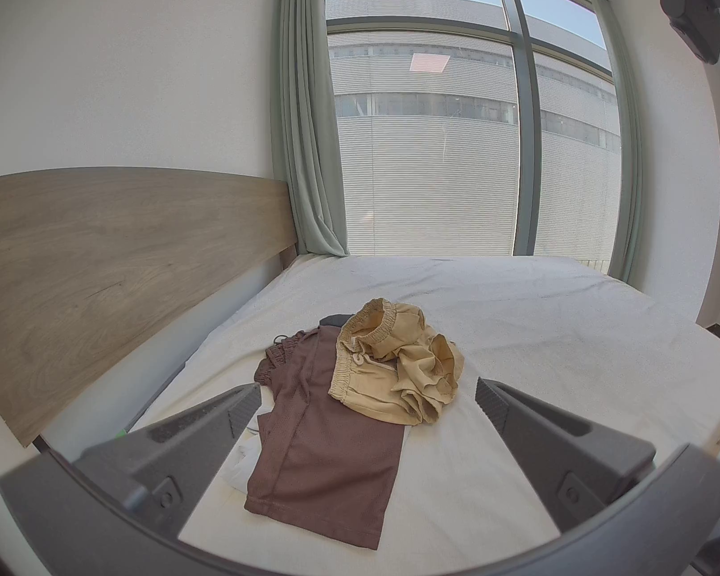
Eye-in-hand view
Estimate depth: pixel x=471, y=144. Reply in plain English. It's roughly 1.299 meters from the lens.
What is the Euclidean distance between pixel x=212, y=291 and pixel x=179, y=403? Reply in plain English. About 0.378 meters.
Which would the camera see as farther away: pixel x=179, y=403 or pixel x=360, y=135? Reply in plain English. It's pixel x=360, y=135.
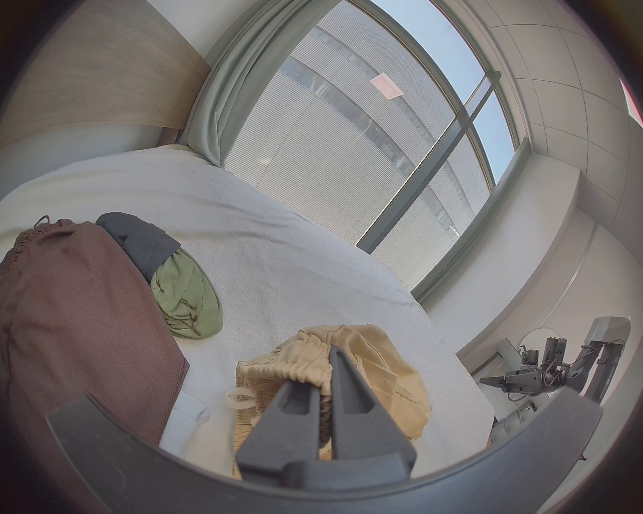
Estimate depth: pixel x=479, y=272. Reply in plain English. It's roughly 1.488 meters from the lens.
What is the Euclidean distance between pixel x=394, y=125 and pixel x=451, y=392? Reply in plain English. About 1.664 meters.
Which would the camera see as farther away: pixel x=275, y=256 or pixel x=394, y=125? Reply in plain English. It's pixel x=394, y=125.
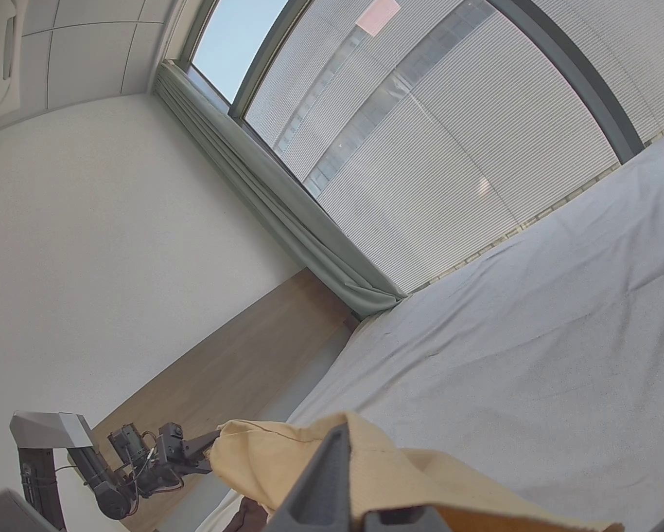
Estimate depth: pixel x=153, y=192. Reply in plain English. It's roughly 1.287 meters from the lens.
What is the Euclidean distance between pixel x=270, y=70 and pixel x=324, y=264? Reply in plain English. About 1.263 meters.
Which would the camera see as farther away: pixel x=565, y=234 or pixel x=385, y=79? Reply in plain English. It's pixel x=385, y=79.
